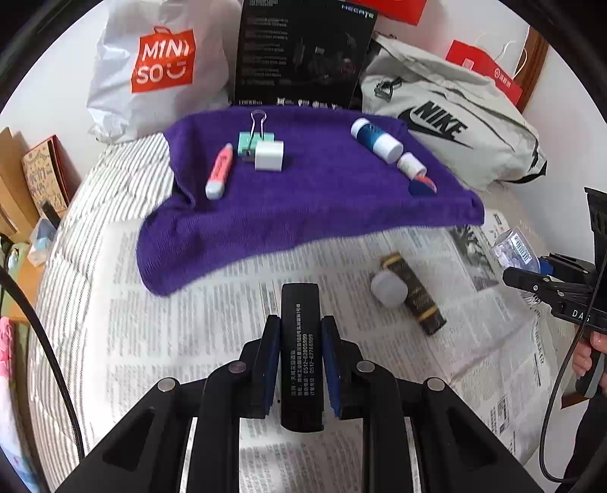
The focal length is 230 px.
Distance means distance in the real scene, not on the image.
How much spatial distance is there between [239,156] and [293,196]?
0.299 feet

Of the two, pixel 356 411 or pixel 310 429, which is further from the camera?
pixel 310 429

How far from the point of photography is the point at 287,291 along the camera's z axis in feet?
0.423

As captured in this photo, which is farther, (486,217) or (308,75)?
(308,75)

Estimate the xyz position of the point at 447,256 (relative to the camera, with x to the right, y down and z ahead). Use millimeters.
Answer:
(163, -8, 220)

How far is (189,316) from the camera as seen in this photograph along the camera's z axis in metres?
0.148

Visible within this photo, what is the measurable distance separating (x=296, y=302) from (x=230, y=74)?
37.7 centimetres

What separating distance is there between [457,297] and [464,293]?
0.59 inches

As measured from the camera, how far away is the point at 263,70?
27.5 centimetres

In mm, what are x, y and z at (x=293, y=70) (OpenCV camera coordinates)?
(-12, -314, 283)

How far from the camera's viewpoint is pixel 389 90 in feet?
1.014

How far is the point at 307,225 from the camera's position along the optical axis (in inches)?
7.04

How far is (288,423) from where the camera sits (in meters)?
0.091

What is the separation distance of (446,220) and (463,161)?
0.615 feet

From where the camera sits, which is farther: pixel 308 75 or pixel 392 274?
pixel 308 75

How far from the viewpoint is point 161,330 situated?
5.41 inches

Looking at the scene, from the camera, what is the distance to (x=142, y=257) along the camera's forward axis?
0.134 metres
